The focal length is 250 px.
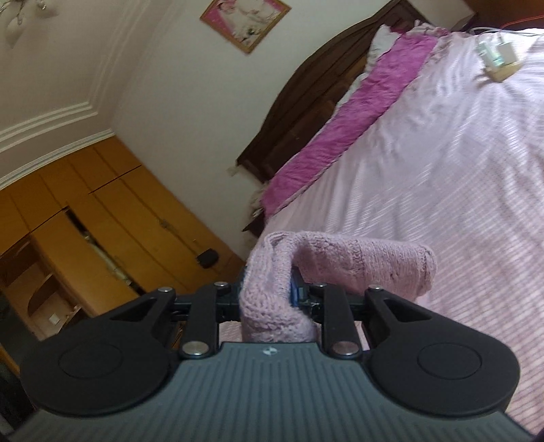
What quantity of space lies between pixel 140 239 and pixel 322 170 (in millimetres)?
1794

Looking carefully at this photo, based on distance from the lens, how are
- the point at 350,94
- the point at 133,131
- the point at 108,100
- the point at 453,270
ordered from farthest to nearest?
1. the point at 133,131
2. the point at 108,100
3. the point at 350,94
4. the point at 453,270

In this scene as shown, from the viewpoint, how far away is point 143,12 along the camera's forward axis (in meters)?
1.61

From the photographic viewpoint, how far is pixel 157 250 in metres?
2.29

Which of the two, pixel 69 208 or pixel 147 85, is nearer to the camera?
pixel 69 208

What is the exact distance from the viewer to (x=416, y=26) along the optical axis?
1.23 meters

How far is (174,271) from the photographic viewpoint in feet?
7.45

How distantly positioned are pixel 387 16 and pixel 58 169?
3.33m

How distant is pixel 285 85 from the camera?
192.4cm

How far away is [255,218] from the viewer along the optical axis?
2.16 metres

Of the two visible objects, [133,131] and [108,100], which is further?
[133,131]

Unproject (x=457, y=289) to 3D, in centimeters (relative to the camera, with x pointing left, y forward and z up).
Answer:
(-20.4, 21.4, -8.3)

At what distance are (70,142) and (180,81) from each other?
4.729 ft

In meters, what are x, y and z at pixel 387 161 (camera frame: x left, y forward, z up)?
(-0.362, 0.728, 0.162)

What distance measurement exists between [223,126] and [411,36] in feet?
5.96

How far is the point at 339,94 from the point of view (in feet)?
5.83

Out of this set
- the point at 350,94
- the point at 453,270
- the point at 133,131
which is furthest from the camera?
the point at 133,131

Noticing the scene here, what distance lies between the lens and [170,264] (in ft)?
7.49

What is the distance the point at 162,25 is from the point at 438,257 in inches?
115.14

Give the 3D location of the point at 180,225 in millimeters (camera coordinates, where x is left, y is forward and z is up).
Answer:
(983, 2655, -127)

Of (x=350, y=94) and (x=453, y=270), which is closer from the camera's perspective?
(x=453, y=270)

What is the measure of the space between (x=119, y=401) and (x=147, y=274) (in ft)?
7.70

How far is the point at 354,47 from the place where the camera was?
1618 millimetres
